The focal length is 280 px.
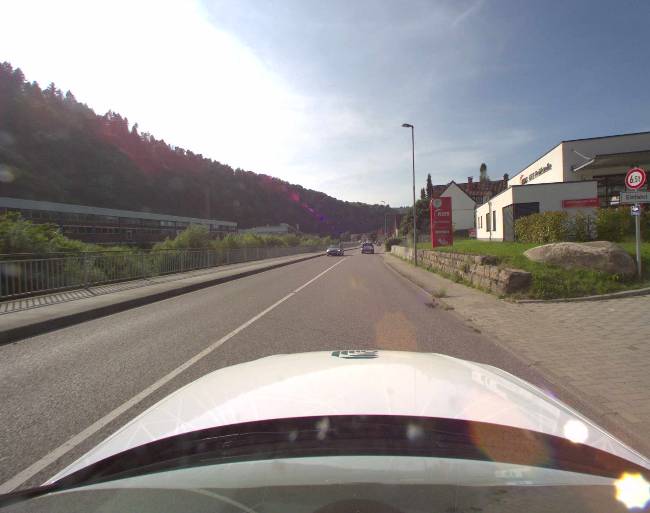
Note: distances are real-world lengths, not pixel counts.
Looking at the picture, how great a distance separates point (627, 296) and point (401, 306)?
4.45 m

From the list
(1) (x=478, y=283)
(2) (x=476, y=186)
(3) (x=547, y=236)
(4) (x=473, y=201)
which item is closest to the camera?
(1) (x=478, y=283)

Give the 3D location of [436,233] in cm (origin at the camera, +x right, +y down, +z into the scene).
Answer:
(684, -135, 1662)

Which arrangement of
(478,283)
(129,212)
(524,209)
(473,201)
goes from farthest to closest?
(129,212), (473,201), (524,209), (478,283)

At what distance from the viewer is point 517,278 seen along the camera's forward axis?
6.33 metres

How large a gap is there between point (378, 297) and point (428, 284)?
246cm

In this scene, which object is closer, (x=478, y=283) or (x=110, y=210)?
(x=478, y=283)

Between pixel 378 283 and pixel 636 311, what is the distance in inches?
284

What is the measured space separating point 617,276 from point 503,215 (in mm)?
13511

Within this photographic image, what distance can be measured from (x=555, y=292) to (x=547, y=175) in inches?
721

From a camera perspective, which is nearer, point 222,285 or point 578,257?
point 578,257

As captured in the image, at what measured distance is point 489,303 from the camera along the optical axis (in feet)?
20.6

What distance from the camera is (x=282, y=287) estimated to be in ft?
34.7

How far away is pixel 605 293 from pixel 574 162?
1579cm

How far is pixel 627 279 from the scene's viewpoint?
217 inches

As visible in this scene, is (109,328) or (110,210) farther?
(110,210)

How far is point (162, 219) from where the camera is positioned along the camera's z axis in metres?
81.6

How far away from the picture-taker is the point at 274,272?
16.3 m

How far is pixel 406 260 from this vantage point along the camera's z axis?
20.3 m

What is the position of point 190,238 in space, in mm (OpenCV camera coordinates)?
(-25193, -3434, 56749)

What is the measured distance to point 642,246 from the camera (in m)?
6.85

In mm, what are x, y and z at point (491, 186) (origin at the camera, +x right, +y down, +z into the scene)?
(28287, -11576, 44951)

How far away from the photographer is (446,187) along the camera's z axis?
4189 centimetres
